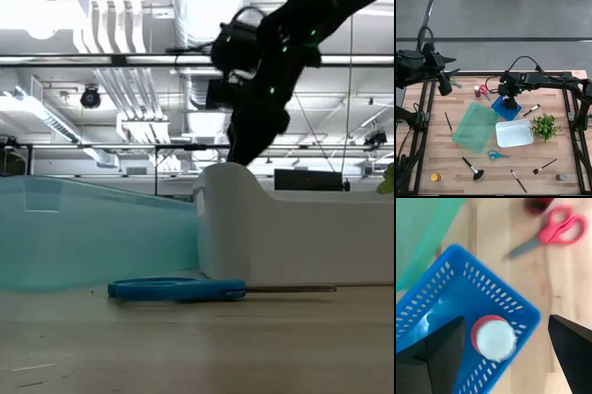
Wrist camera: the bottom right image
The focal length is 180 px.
Q1. How big is the sideways gap from the hand to the blue perforated plastic basket at (452,293), and which way?
A1. left by 62 millimetres

Q2. In the approach direction, what's the distance between the fingertips and the blue perforated plastic basket at (452,293)?
A2. 109 millimetres

